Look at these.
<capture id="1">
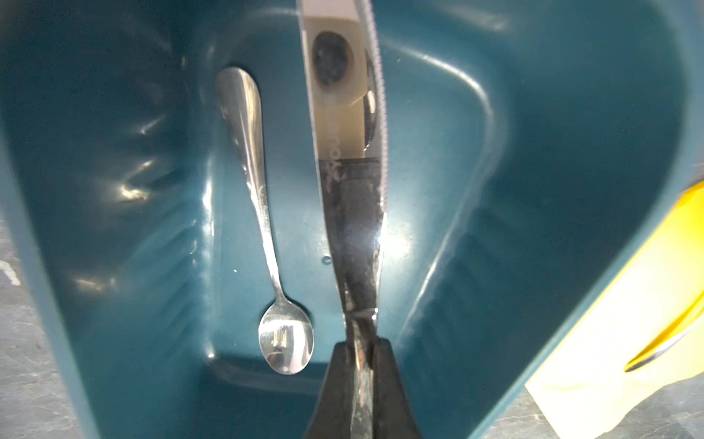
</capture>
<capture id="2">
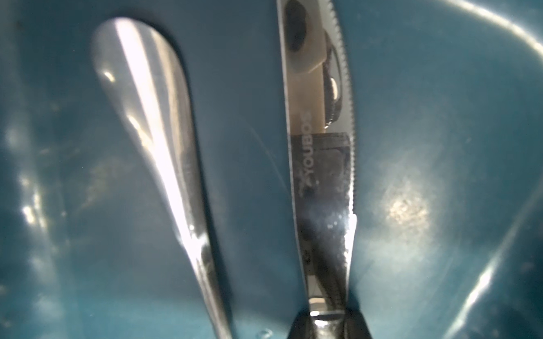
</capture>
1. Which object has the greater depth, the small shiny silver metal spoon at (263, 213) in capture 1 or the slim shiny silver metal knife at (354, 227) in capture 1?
the small shiny silver metal spoon
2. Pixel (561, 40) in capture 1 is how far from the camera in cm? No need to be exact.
about 7 centimeters
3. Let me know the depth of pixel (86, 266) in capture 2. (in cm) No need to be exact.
about 9 centimeters
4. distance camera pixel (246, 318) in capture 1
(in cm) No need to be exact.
about 16 centimeters
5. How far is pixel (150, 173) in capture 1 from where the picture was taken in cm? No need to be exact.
about 10 centimeters
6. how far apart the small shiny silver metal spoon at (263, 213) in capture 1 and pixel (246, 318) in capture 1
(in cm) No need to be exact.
about 8 centimeters
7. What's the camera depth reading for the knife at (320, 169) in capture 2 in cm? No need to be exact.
about 7 centimeters
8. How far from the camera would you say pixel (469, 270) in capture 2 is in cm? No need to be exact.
about 8 centimeters
